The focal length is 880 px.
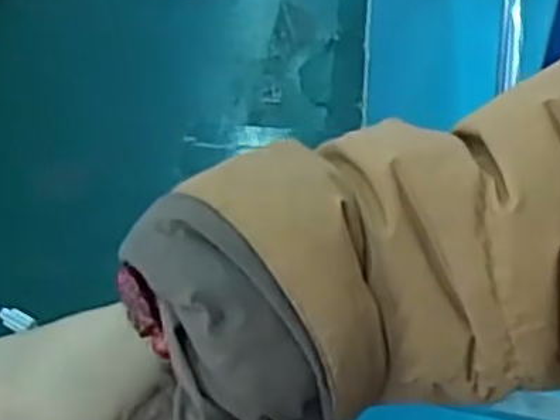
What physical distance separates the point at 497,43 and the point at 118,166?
155.8 centimetres

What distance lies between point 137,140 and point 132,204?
42mm

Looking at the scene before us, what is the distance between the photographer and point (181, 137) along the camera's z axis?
19.50 inches

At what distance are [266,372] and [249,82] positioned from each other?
0.284m

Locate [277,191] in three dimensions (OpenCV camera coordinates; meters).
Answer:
(-0.001, -0.006, 0.286)

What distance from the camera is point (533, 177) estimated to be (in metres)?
0.291

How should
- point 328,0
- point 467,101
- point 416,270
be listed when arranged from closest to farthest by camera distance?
point 416,270
point 328,0
point 467,101

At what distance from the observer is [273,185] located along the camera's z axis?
11.33 inches

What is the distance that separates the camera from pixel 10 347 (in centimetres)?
29.3

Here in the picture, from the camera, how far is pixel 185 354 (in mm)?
275

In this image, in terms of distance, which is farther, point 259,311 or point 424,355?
point 424,355

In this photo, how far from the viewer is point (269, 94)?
20.30 inches

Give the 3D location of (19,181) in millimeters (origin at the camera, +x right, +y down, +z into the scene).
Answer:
(-141, -15, 489)

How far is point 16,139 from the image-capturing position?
0.506 m

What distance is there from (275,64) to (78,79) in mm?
116

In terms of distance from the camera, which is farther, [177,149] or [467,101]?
[467,101]

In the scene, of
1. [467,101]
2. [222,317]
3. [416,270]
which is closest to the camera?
[222,317]

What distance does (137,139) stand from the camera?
49.5 cm

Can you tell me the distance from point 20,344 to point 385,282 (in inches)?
4.79

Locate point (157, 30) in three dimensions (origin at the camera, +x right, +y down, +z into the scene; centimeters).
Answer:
(-7.6, -11.1, 55.8)

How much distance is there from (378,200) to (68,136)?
253 millimetres

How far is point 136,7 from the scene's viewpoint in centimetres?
57.2

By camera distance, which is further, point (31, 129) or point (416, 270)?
point (31, 129)
